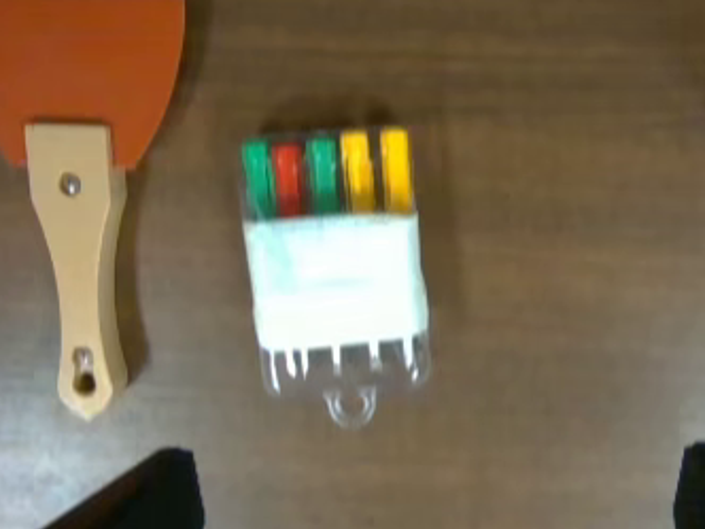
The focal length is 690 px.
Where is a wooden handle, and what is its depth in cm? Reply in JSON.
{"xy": [75, 179], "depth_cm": 28.6}
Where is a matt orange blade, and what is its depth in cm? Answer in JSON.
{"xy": [66, 54], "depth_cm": 27.4}
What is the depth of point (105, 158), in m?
0.280
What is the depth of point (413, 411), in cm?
31.8
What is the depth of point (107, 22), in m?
0.272
